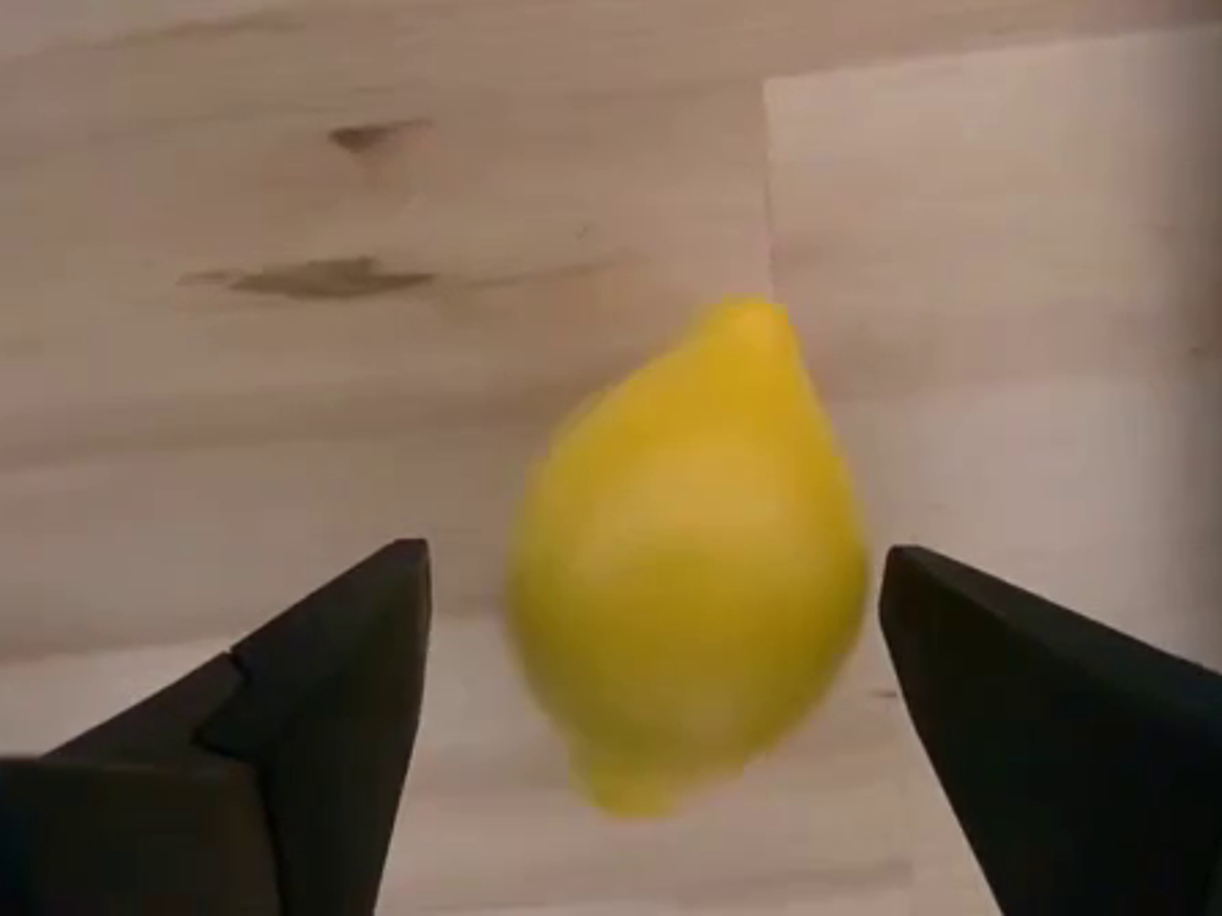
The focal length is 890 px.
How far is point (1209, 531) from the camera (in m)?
0.137
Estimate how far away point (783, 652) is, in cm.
8.5
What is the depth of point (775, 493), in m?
0.085
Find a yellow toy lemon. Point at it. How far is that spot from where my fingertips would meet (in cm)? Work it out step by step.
Where the fingertips would meet: pixel (647, 582), depth ≈ 10.9 cm
Yellow toy lemon: pixel (687, 570), depth ≈ 8.1 cm
Forward = object depth − fingertip depth = 8.1 − 10.9 = -2.8 cm
Right of the fingertips ≈ 0.1 cm
Down from the fingertips ≈ -0.6 cm
Straight-line distance = √(forward² + right² + down²) = √((-2.8)² + 0.1² + (-0.6)²) = 2.9 cm
